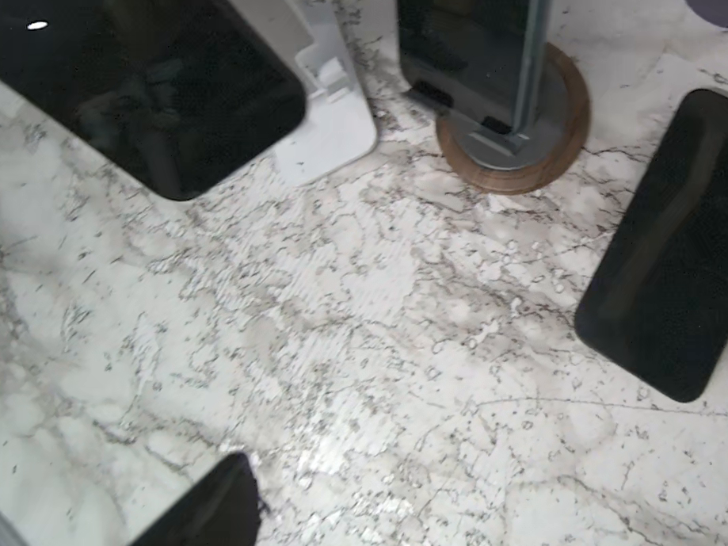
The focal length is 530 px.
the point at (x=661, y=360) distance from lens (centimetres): 24.7
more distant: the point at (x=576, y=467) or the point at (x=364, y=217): point at (x=364, y=217)
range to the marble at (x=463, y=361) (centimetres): 29.7
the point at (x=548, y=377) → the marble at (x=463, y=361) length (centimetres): 4.7
